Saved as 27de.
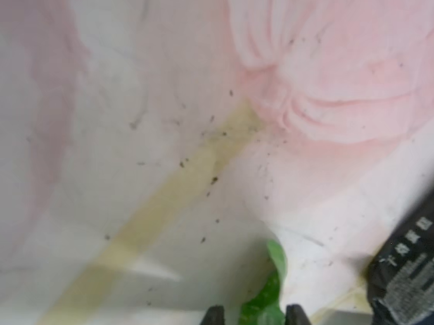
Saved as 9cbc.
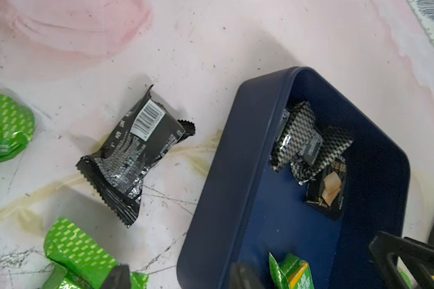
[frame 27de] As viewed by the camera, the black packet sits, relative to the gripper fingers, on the right.
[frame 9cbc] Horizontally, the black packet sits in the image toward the left.
